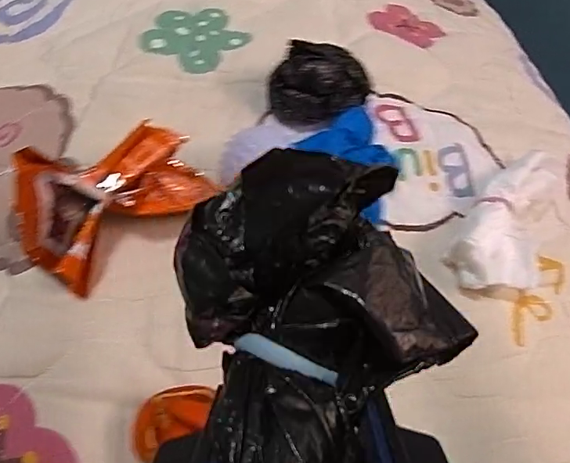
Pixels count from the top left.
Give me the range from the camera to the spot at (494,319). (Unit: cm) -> 28.7 cm
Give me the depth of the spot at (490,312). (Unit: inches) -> 11.4 in
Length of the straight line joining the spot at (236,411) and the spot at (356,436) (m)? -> 0.027 m
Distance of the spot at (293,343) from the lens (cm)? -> 10.4 cm
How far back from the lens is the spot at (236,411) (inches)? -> 3.8 in
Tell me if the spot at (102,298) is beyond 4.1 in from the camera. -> yes
